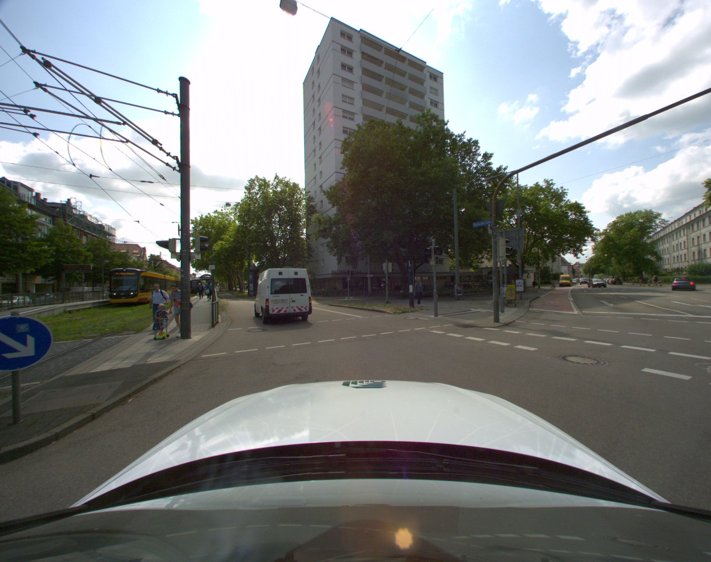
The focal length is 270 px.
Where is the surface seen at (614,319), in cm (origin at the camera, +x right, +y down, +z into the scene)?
(977, 152, 1025)

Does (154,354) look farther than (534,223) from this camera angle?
No

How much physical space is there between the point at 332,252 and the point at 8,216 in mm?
34856

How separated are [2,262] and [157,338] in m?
37.0

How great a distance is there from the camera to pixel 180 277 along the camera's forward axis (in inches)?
317

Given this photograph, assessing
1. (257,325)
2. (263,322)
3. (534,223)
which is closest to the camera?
(257,325)

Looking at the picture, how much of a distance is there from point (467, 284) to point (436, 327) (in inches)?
1737

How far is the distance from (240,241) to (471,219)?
41843 mm

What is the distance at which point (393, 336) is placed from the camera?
319 inches

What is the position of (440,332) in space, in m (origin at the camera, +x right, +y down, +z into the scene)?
(2.54, 1.66, 8.44)

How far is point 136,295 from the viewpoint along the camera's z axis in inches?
938

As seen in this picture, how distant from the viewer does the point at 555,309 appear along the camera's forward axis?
14058mm

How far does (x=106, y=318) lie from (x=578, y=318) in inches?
934

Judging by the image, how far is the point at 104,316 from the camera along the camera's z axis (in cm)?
1652

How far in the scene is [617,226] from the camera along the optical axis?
64.9 meters

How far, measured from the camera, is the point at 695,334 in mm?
7193

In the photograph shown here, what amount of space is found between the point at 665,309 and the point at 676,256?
90.3 metres

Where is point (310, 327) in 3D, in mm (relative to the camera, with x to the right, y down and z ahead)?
(-1912, 1810, 10218)

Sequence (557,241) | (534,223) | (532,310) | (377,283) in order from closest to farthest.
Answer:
(532,310), (557,241), (534,223), (377,283)

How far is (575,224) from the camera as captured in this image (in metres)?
35.9

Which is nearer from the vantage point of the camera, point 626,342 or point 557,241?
point 626,342

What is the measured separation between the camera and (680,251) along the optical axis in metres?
67.3

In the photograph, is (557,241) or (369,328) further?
(557,241)
